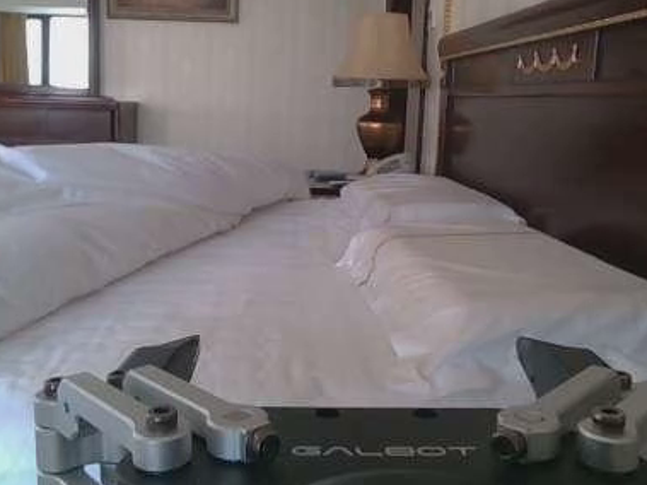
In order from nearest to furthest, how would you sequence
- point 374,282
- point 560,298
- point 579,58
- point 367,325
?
point 560,298, point 367,325, point 374,282, point 579,58

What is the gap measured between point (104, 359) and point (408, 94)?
2425mm

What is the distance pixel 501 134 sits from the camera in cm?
190.6

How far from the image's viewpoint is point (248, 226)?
1.901m

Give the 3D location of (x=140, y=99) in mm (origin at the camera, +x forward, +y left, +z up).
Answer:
(4084, 1127, 883)

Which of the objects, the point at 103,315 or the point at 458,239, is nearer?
the point at 103,315

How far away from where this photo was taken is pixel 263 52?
407.2 cm

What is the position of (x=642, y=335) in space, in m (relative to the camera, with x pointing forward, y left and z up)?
(0.870, -0.414, -0.120)

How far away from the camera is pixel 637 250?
1208 millimetres

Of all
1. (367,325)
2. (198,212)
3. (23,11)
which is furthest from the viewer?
(23,11)

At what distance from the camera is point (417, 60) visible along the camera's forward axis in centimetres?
286.5

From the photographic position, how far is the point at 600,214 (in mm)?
1340

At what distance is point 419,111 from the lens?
306.3cm

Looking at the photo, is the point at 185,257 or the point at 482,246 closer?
the point at 482,246

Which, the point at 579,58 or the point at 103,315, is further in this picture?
the point at 579,58

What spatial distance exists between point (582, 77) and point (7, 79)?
3.613 metres

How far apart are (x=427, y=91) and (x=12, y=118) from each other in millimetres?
2262

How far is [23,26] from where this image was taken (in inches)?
154.04

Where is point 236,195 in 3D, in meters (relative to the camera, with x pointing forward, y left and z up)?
(1.824, 0.237, 0.130)

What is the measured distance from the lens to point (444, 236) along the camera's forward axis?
1.302 meters

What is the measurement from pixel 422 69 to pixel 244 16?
5.294 feet

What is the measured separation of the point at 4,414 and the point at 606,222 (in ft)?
3.602

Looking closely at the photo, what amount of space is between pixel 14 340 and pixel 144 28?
11.189 ft
